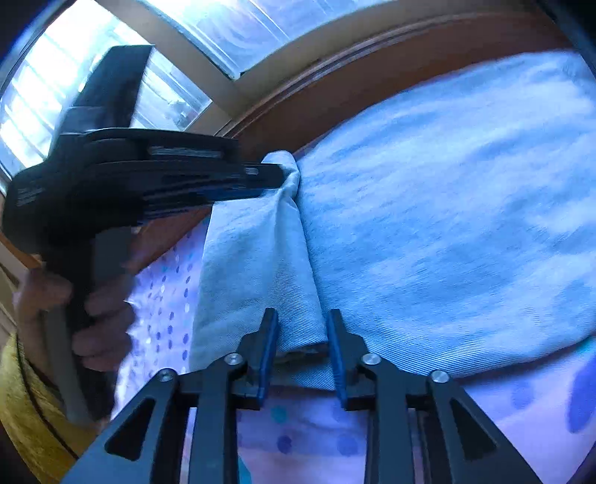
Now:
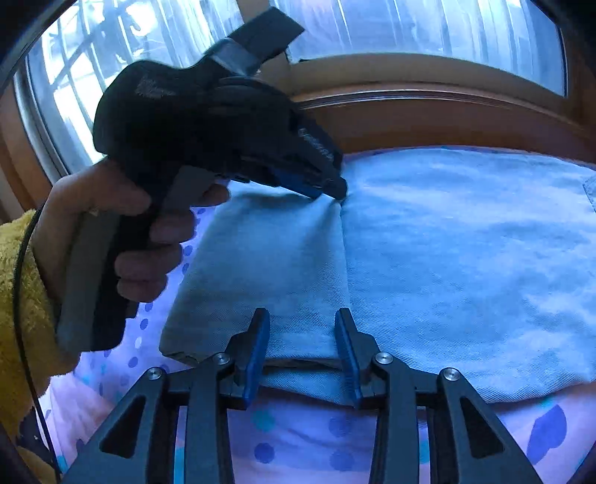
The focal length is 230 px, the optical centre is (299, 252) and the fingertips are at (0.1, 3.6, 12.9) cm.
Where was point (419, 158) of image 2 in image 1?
[378, 114]
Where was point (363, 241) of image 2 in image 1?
[333, 220]
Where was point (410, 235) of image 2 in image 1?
[379, 198]
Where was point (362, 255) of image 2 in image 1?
[333, 234]
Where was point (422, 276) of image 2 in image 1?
[395, 237]
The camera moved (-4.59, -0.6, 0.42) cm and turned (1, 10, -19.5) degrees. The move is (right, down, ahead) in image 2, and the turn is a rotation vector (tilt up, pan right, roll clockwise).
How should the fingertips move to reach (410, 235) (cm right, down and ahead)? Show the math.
Match in image 1: (379, 198)
Lens distortion: too large to triangulate
Depth ≈ 15.1 cm
Right of the camera ≈ 8.0 cm
Down from the camera ≈ -1.2 cm
From the fingertips = (right, down, depth) - fingertips = (8.0, -1.2, 15.1) - (0.1, 3.6, 12.9) = (7.9, -4.8, 2.2) cm
If I closed now, would that point be between the fingertips? no
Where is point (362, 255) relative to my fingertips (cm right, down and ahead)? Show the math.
Match in image 1: (333, 234)
Lens distortion: small
Without the rotation = (333, 234) rotated by (-1, -10, 19.5) degrees = (297, 244)
Shift in x = 297 - 362 = -65 px
Pixels from centre = 297 - 299 = -2 px
Depth = (focal length × move right - pixels from centre × move ahead) / shift = (230 × (-4.59) - (-2) × 0.42) / (-65) = (-1055.7 - (-0.84)) / (-65) = -1054.86 / (-65) = 16.2 cm
Right of the camera = (x - centre x) × depth / focal length = (362 - 299) × 16.2 / 230 = 4.4 cm
Down from the camera = (y - centre y) × depth / focal length = (255 - 252) × 16.2 / 230 = 0.2 cm
From the fingertips = (right, down, depth) - fingertips = (4.4, 0.2, 16.2) - (0.1, 3.6, 12.9) = (4.3, -3.4, 3.3) cm
If I closed now, would that point be between the fingertips? no
